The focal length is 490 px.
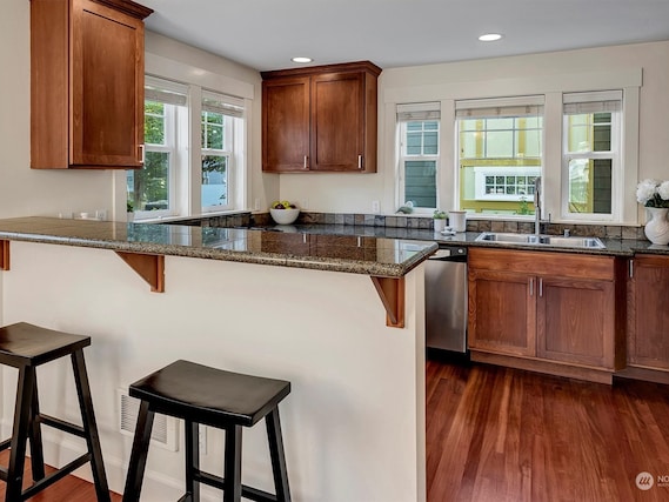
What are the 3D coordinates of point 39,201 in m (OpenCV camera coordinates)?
(-1.54, -0.26, 2.60)

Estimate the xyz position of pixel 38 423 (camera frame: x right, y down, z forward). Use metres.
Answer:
(-1.26, 0.74, 2.13)

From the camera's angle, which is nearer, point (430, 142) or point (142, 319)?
point (142, 319)

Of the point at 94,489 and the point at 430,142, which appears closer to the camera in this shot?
the point at 94,489

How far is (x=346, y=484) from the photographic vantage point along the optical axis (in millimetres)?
1687

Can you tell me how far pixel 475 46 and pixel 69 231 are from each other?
2963mm

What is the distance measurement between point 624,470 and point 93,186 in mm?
3153

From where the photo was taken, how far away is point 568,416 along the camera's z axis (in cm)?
277

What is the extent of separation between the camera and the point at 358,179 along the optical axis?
14.8 feet

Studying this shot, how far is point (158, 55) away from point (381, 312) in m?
2.67

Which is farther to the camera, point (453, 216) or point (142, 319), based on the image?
point (453, 216)

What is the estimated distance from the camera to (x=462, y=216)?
395 centimetres

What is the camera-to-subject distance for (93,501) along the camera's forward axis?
2.08m

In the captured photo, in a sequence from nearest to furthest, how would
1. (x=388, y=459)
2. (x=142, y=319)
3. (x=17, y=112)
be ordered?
(x=388, y=459), (x=142, y=319), (x=17, y=112)

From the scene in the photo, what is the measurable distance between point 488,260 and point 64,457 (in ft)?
9.04

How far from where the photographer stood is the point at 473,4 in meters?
2.75

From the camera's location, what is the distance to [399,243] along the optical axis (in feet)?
5.56

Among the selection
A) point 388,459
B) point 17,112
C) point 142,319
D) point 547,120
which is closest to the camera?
point 388,459

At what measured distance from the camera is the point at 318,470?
173cm

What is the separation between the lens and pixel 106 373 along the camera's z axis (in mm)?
2157

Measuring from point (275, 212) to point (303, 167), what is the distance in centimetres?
51

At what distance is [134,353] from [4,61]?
5.14 ft

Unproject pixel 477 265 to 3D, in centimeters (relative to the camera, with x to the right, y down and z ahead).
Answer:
(102, 10, 349)
